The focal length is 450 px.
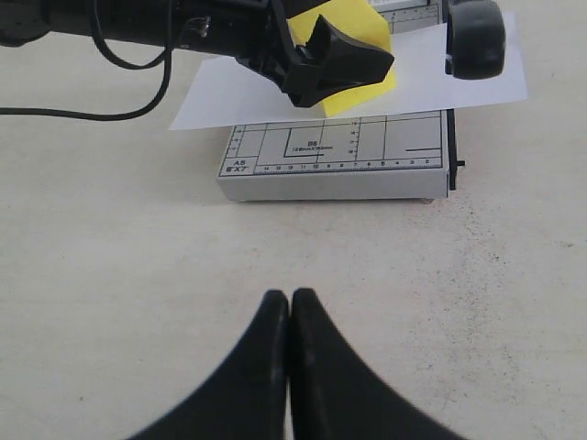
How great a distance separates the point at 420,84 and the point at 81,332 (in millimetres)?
332

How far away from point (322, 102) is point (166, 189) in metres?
0.17

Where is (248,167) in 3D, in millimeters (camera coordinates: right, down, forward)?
(-35, -27, 363)

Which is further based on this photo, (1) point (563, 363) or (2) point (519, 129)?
(2) point (519, 129)

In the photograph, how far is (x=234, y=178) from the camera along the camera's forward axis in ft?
1.18

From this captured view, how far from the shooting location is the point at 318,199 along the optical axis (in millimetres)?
363

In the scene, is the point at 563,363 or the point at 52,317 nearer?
the point at 563,363

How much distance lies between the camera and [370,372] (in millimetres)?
79

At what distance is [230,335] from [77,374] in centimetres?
11.9

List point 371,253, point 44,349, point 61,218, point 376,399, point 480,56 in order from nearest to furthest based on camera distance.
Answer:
1. point 376,399
2. point 480,56
3. point 371,253
4. point 44,349
5. point 61,218

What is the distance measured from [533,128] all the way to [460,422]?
228mm

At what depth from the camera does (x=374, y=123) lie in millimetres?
354

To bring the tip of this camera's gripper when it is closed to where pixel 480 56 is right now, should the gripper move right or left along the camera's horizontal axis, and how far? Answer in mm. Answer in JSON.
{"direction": "right", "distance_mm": 71}

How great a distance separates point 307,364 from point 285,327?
14 mm

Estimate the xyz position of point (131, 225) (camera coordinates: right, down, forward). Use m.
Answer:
(-0.145, 0.023, 0.411)

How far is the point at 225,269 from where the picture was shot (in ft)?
1.17

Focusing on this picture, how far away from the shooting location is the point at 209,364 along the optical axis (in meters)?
0.31

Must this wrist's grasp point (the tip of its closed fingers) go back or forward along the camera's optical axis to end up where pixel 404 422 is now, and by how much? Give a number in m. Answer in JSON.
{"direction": "back", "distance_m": 0.057}

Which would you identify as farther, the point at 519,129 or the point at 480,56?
the point at 519,129

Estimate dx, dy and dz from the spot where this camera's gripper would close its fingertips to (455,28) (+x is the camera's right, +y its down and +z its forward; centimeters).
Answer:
(6.4, -9.8, 5.6)

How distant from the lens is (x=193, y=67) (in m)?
0.55

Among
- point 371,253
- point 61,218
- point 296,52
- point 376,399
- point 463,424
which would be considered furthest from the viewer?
point 61,218

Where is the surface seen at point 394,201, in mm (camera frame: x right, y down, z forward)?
(80, 0, 351)

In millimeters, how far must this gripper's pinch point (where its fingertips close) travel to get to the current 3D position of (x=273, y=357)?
37

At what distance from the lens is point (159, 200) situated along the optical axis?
16.64 inches

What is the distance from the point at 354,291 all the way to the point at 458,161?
0.418 ft

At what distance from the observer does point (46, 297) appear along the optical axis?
15.22 inches
